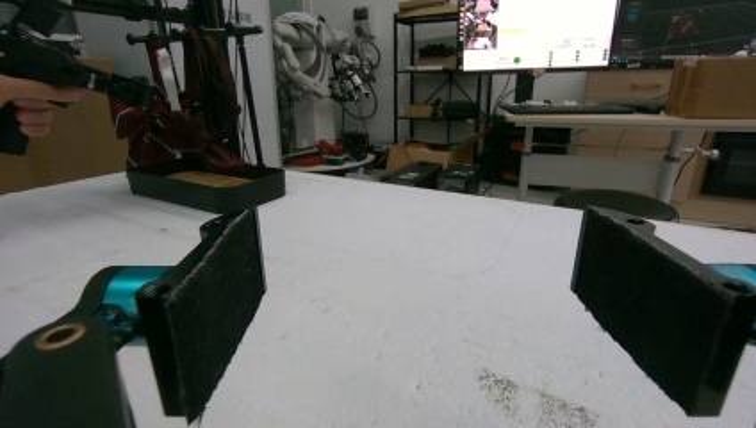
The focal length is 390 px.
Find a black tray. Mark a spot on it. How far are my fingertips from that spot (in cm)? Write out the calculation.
Where the fingertips would meet: at (409, 235), depth ≈ 11.2 cm
Black tray: at (232, 198), depth ≈ 40.7 cm
Ahead = object depth - fingertip depth = 40.7 - 11.2 = 29.5 cm
Right of the fingertips ≈ -16.2 cm
Down from the fingertips ≈ -2.1 cm
Distance = √(ahead² + right² + down²) = √(29.5² + (-16.2)² + (-2.1)²) = 33.7 cm
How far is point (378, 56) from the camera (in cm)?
342.4
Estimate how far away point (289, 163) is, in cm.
298.7
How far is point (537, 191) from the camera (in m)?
2.658
